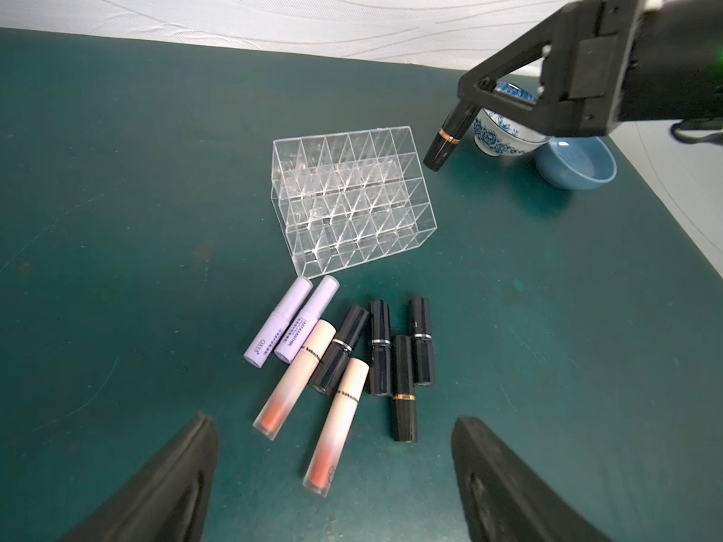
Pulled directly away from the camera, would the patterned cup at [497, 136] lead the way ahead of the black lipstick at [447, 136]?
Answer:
Yes.
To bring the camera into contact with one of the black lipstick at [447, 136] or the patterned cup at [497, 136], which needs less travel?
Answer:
The black lipstick.
